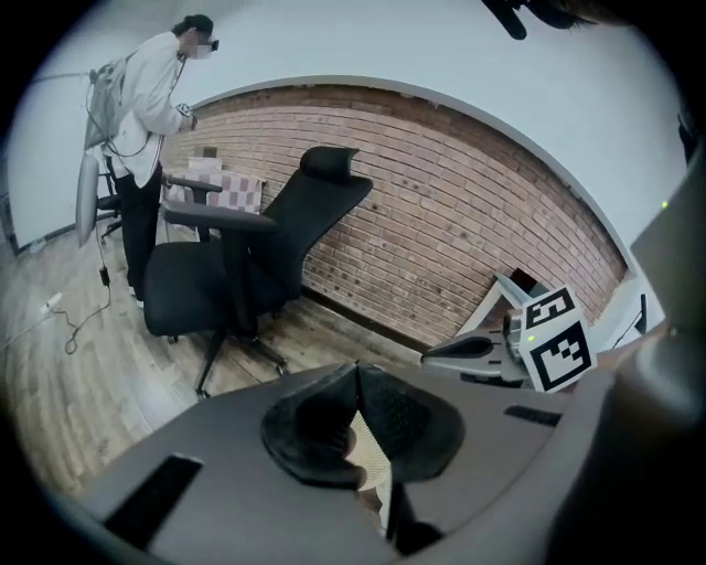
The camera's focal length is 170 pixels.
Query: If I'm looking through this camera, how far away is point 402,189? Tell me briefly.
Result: Looking through the camera, point 402,189 is about 0.794 m away.
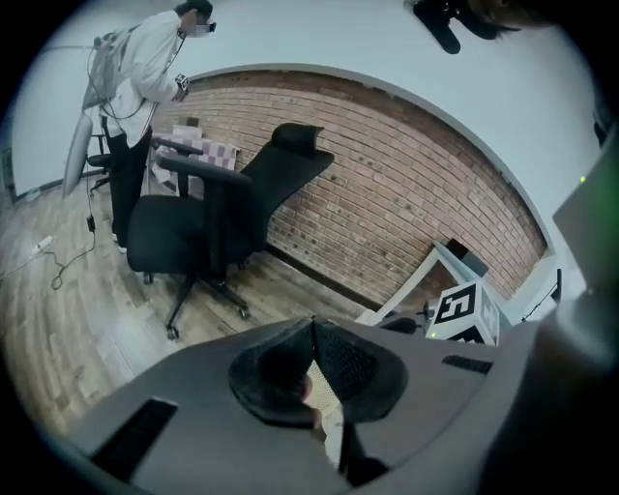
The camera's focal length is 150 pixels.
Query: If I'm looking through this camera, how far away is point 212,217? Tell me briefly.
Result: Looking through the camera, point 212,217 is about 0.333 m away.
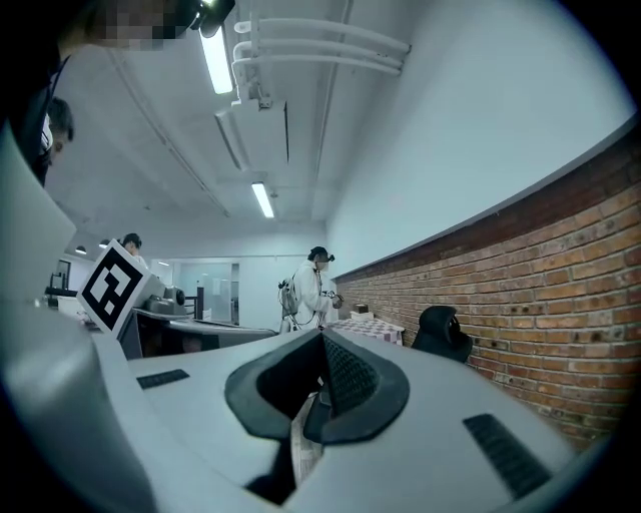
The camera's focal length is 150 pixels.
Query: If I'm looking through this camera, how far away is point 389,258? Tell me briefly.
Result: Looking through the camera, point 389,258 is about 1.424 m away.
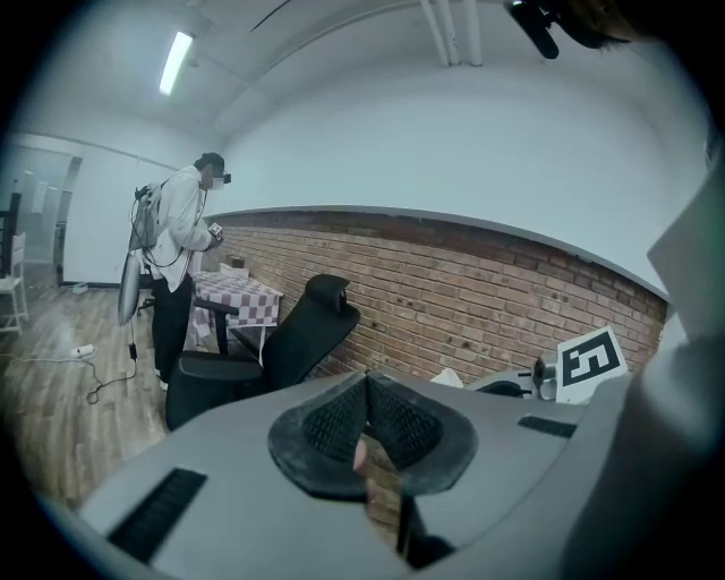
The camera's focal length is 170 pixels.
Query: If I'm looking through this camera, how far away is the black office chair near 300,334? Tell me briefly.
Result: Looking through the camera, the black office chair near 300,334 is about 0.815 m away.
